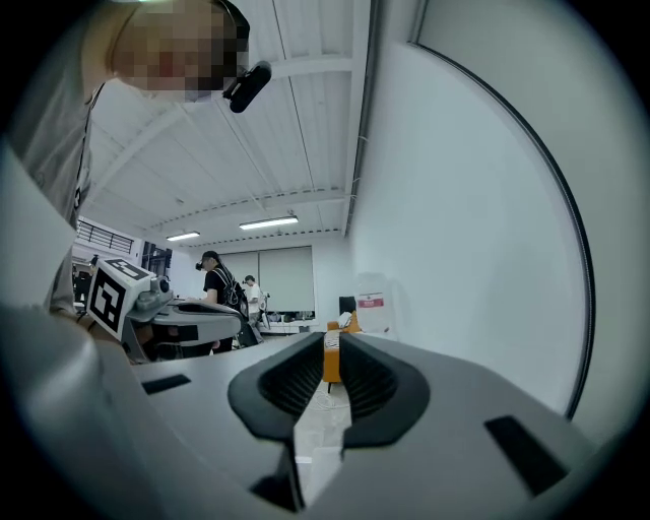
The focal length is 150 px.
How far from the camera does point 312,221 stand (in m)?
3.751

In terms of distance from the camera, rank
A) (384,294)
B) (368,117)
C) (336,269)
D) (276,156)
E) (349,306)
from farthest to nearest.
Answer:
1. (336,269)
2. (349,306)
3. (276,156)
4. (368,117)
5. (384,294)

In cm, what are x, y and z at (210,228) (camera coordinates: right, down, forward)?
(-303.1, -80.5, 339.0)

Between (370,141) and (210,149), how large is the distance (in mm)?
1907

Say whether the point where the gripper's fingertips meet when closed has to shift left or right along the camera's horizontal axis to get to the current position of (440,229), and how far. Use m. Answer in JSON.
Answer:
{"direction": "right", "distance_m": 0.473}

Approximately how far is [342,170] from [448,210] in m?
1.986

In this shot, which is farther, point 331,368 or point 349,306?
point 349,306

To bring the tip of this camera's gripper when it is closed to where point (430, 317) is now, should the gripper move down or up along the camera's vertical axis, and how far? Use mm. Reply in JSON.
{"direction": "down", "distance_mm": 230}

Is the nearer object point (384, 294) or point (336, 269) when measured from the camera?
point (384, 294)

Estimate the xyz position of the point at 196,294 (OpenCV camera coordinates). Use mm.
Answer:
(-4167, 1105, 3961)

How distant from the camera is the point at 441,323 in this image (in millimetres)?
556

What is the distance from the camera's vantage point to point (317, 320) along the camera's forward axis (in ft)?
12.874

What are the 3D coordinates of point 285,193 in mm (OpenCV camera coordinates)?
(-744, -1157, 2549)

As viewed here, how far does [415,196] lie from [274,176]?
2090mm

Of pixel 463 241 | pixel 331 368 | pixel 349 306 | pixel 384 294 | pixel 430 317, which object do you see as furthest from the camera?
pixel 349 306

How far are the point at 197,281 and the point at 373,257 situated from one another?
5.225 meters

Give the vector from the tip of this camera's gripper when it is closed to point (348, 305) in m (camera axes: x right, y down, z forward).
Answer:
(0.464, 0.968, 3.220)

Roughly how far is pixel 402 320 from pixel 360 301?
1.103 ft

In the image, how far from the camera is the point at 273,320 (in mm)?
3977

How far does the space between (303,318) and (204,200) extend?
3569mm

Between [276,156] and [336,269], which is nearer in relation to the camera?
[276,156]

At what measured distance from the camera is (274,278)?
13.598 ft

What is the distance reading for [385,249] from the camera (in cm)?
129.0

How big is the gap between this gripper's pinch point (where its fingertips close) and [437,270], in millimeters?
690

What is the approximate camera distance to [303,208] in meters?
3.097

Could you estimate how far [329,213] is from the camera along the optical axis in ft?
11.164

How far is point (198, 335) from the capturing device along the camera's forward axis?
0.430ft
